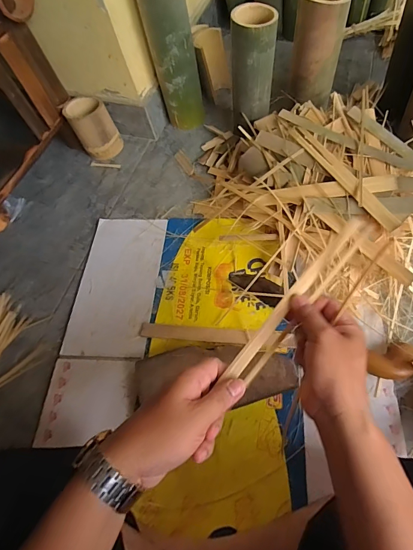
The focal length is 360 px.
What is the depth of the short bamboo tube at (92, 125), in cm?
82.8
